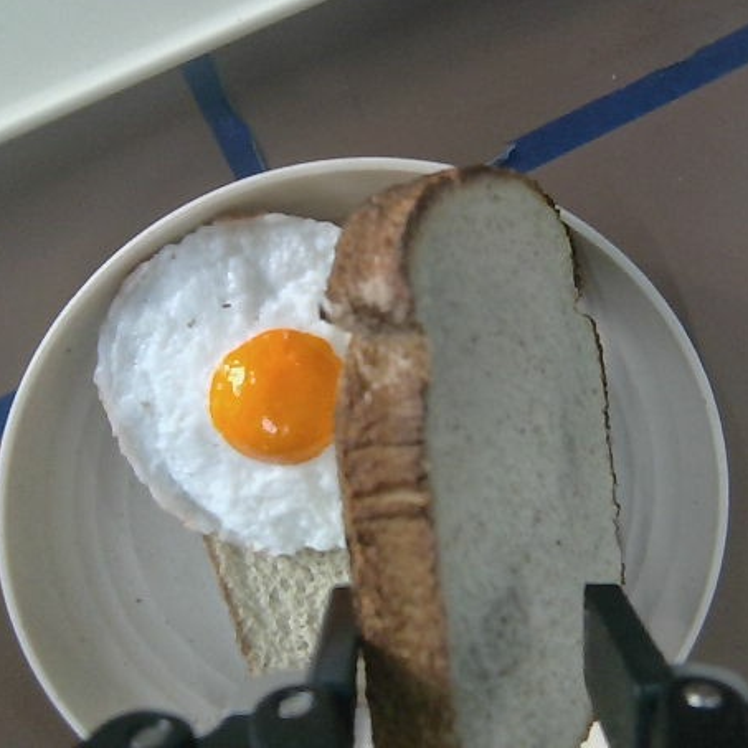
1. Align with the plate at pixel (114, 606): left or right?
Left.
2. Would moving the gripper 20 millimeters in its pointing direction leave it still before the plate at pixel (114, 606)?
Yes.
3. Do you know how far the fingertips are from the bread at pixel (474, 463)?
51 millimeters.
